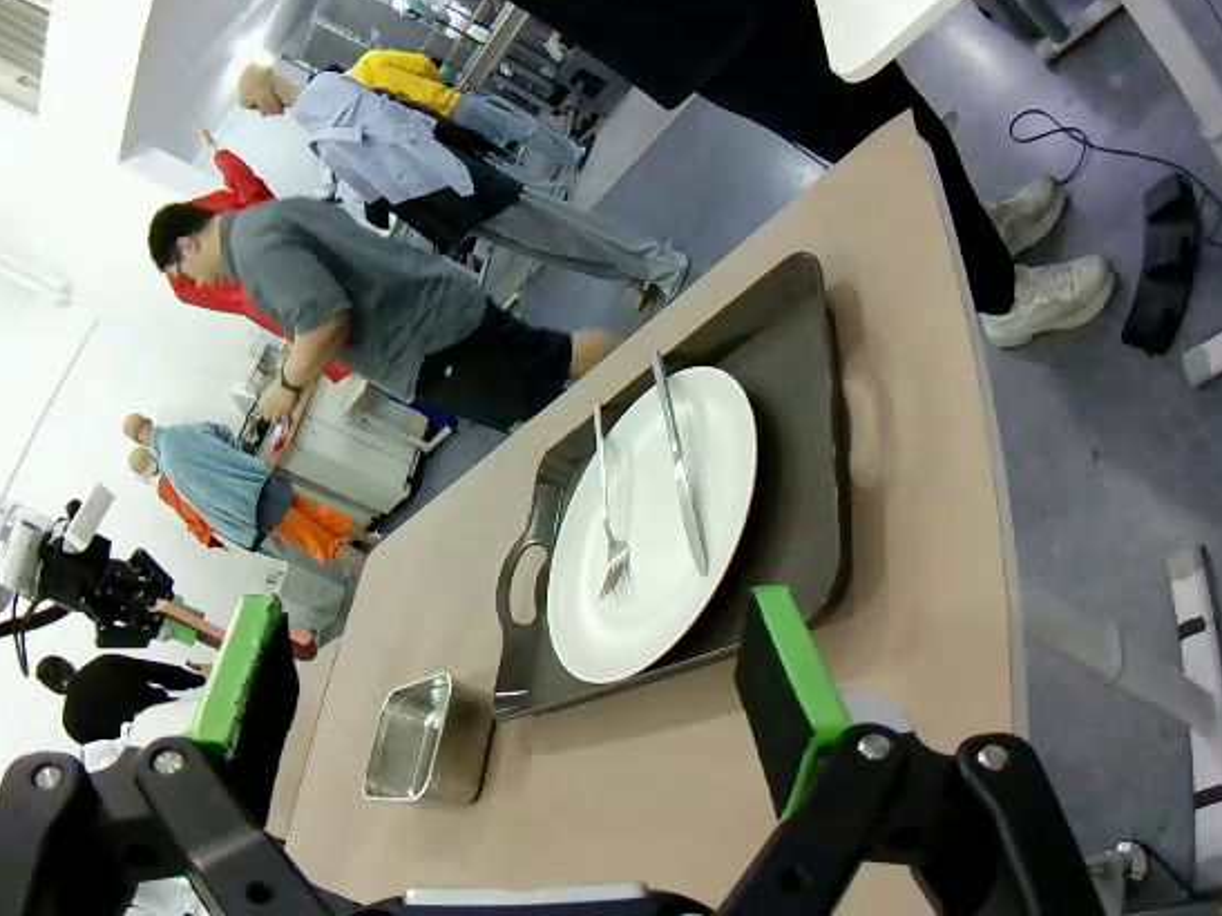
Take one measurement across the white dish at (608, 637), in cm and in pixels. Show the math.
Actual size: about 25.2 cm
Opposite edges: (578, 675), (727, 376)
Apparent size = sqrt((727 - 578)^2 + (675 - 376)^2) = 334 px
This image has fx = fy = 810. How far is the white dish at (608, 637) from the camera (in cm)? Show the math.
Depth = focal length * actual size / apparent size = 810 * 25.2 / 334 = 61.1 cm
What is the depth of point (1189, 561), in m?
0.86
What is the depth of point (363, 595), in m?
1.33
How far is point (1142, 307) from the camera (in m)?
1.09
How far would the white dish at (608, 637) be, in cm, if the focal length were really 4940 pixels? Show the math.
Depth = focal length * actual size / apparent size = 4940 * 25.2 / 334 = 372.7 cm
